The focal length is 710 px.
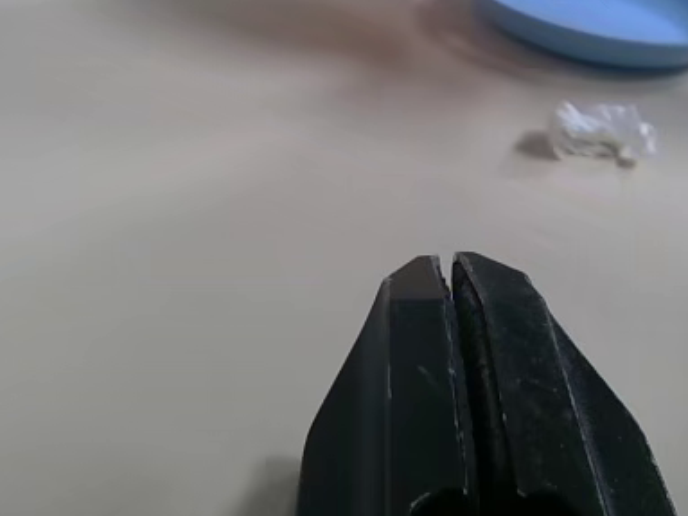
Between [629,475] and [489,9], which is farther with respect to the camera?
[489,9]

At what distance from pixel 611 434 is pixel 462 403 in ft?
0.045

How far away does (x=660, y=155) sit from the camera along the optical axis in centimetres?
34.5

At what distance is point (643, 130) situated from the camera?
339 mm

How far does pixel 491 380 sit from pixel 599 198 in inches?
10.53

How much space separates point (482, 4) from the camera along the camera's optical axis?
0.439m

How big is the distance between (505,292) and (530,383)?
1.4cm

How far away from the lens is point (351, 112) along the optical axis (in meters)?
0.356

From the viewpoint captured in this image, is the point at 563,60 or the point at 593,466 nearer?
the point at 593,466

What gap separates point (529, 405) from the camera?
0.208 feet

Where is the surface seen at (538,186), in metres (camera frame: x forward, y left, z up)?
(0.317, -0.089, 0.033)

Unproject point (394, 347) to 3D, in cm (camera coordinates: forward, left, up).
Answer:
(7.0, -0.5, -0.9)

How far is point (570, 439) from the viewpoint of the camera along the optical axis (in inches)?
2.40

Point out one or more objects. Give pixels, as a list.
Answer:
- blue plate (600, 2)

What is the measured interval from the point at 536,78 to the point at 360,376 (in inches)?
14.70

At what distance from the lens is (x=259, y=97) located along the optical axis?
0.360 meters

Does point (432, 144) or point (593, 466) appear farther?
point (432, 144)

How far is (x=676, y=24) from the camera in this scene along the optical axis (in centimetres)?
48.5
